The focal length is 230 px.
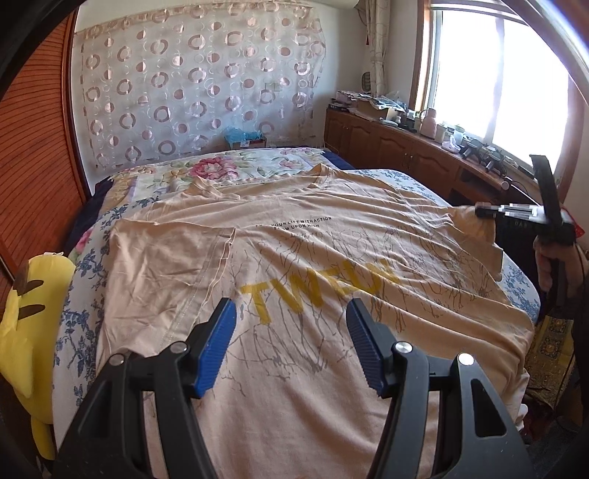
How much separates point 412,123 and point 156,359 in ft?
6.737

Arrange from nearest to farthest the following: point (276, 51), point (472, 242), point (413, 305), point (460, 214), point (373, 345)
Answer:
point (373, 345)
point (413, 305)
point (472, 242)
point (460, 214)
point (276, 51)

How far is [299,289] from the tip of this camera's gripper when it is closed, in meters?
0.086

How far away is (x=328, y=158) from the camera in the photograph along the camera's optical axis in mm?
1355

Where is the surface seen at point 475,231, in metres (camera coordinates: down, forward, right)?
(-0.022, 0.275, 0.290)

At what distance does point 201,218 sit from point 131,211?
150mm

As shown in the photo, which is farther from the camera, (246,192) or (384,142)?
(384,142)

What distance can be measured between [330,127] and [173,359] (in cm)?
238.4

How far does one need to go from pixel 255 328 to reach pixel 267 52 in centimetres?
215.3

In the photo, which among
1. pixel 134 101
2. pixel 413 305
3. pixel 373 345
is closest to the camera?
pixel 373 345

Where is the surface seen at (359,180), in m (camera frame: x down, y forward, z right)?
(-0.128, 0.426, 0.132)

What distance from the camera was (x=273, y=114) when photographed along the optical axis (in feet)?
6.058

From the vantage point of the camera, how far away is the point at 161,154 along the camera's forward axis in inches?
64.93

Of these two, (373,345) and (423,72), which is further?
(423,72)

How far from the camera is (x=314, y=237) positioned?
0.910 ft

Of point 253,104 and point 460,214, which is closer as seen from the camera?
point 460,214

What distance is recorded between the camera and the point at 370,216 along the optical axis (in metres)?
0.327

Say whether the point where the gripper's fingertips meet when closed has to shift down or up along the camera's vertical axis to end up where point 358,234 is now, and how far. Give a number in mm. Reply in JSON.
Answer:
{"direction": "up", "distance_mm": 48}

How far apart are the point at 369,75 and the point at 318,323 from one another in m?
2.493

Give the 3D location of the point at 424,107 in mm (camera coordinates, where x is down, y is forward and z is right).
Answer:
(-1218, 1488, 1172)

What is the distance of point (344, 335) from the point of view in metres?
0.176

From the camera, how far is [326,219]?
312 millimetres

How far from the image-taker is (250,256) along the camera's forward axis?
0.804 ft

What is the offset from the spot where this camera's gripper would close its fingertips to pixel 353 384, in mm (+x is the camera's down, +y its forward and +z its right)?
(70, 12, 46)

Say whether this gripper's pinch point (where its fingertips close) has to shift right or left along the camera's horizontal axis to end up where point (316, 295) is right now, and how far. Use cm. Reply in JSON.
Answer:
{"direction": "right", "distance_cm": 2.2}

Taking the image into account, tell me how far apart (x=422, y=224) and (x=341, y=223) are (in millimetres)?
140

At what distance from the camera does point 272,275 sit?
0.228 meters
